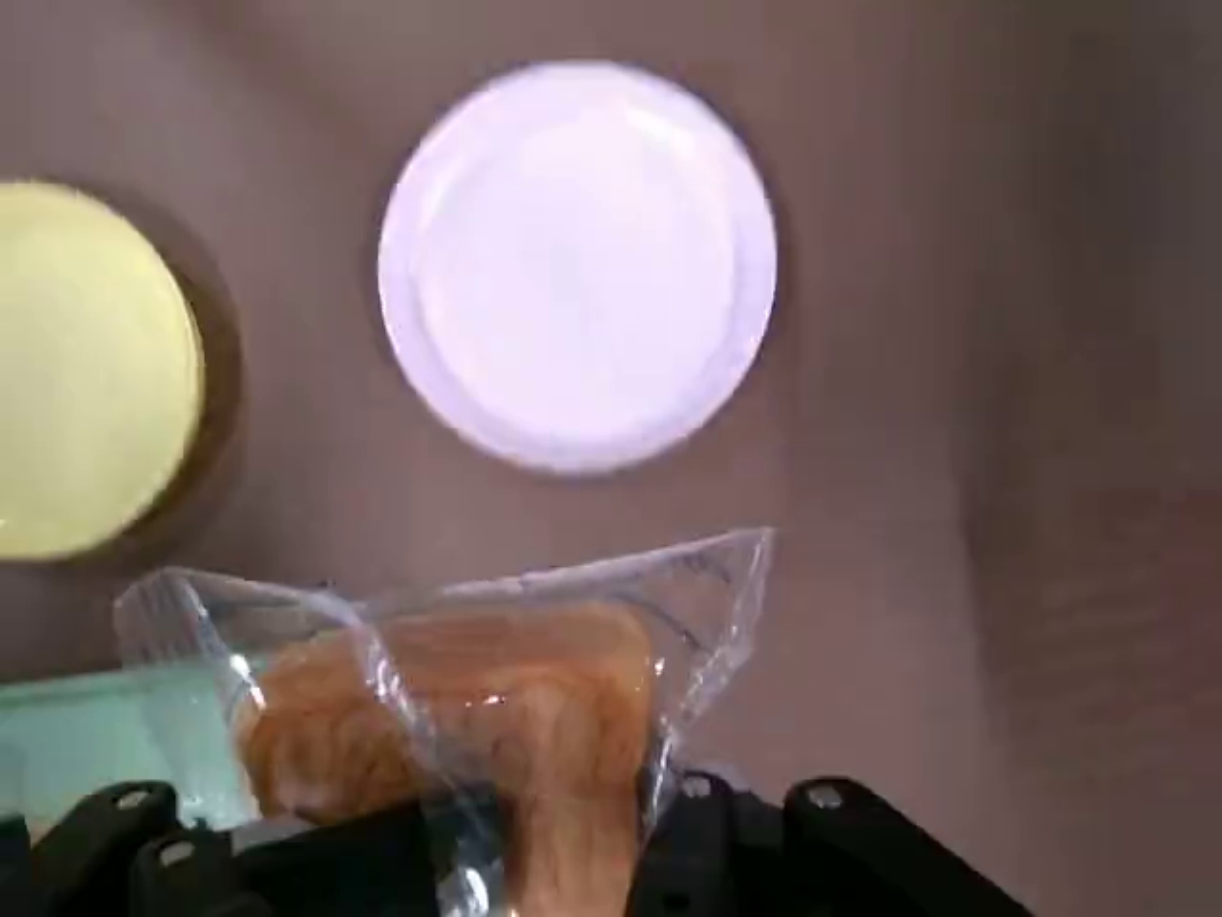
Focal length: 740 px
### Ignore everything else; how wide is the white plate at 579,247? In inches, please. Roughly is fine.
around 7 in

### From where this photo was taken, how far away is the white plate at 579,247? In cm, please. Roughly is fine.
around 35 cm

